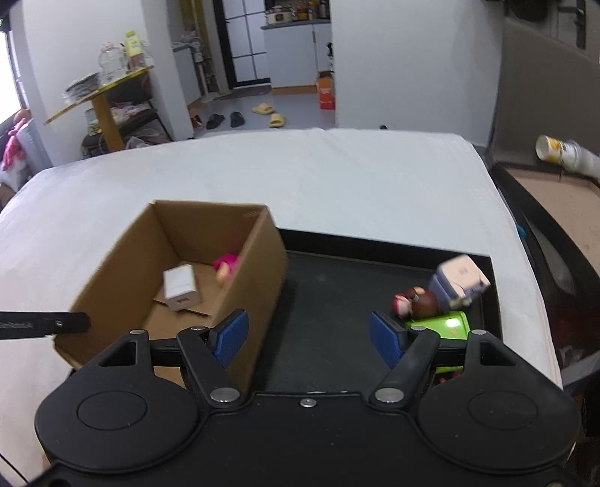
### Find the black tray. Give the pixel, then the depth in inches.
(x=337, y=284), 12 in

